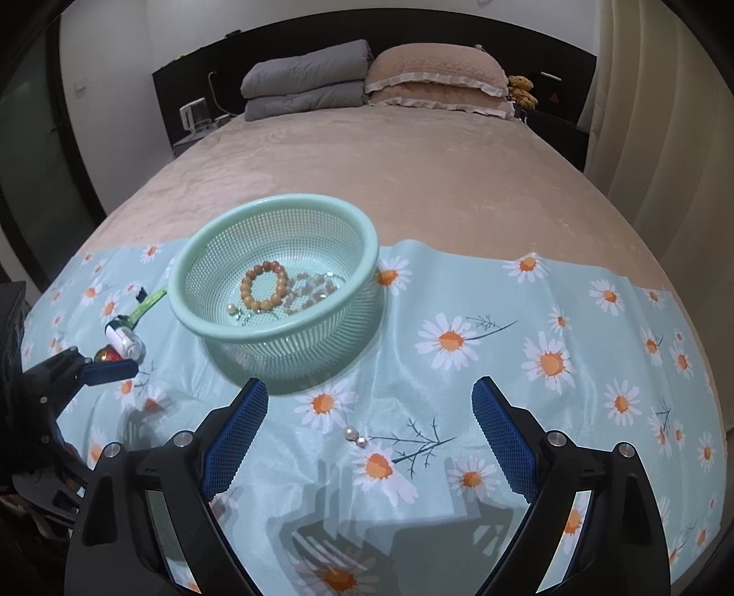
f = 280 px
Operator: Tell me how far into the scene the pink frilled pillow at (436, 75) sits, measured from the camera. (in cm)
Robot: 89.9
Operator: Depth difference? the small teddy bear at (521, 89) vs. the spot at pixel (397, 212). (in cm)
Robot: 62.6
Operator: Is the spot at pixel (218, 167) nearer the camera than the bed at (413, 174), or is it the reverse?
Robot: bed at (413, 174)
